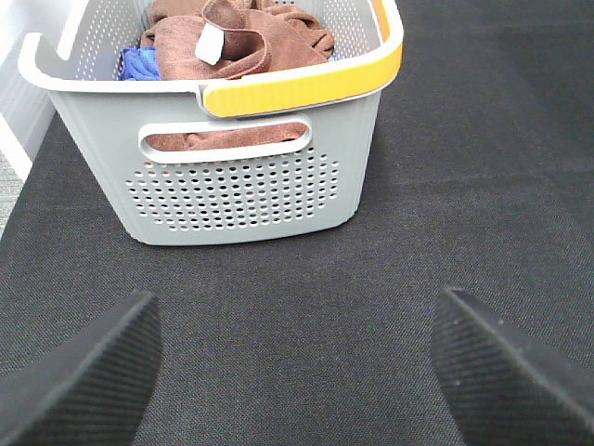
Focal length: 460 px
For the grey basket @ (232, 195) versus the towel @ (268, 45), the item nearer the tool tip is the grey basket.
